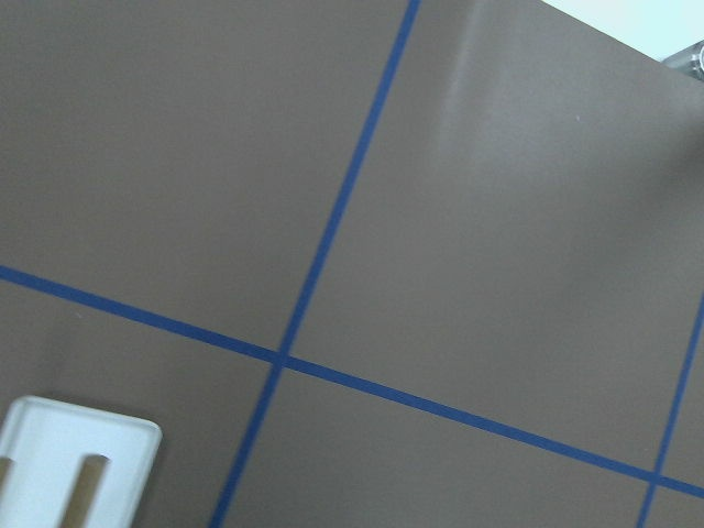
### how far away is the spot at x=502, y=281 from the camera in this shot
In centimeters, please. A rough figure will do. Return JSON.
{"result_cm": 47}

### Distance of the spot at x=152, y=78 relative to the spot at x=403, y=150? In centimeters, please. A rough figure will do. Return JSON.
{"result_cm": 21}

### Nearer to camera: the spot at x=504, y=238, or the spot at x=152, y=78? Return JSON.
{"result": "spot at x=152, y=78"}

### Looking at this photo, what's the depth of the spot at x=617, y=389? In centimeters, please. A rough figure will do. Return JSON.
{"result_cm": 51}

